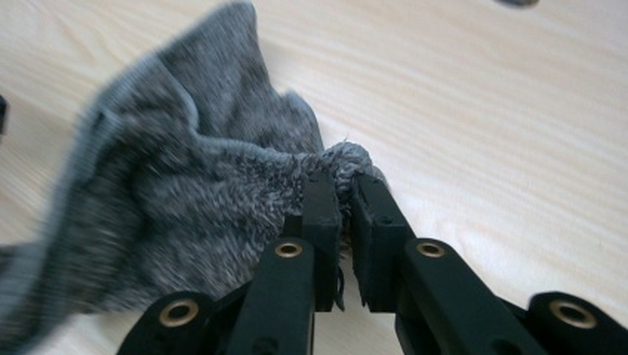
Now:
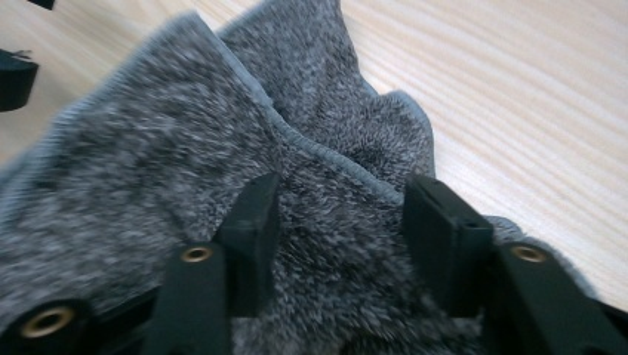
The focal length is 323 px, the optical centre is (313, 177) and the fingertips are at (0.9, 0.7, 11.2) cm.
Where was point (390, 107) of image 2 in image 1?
[284, 104]
